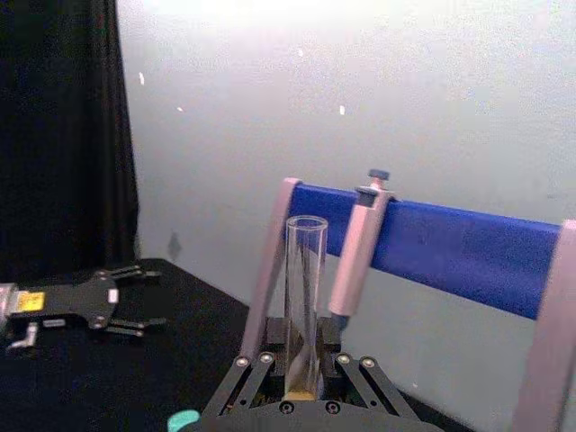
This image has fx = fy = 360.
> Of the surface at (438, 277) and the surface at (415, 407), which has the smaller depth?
The surface at (438, 277).
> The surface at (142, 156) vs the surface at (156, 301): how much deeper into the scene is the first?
9.3 inches.
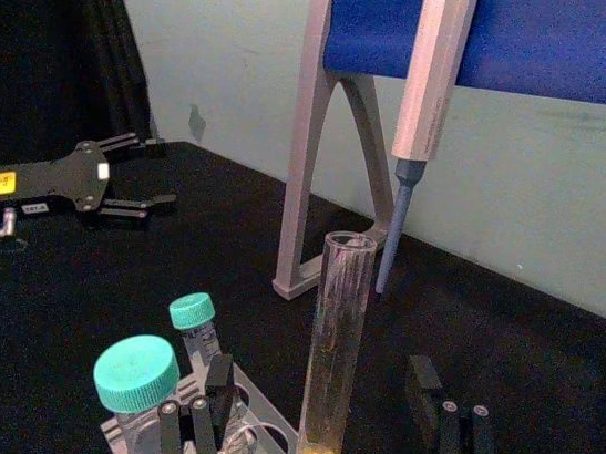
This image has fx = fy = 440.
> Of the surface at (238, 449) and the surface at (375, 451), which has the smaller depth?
The surface at (238, 449).
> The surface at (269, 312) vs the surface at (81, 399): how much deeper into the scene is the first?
3.0 inches.
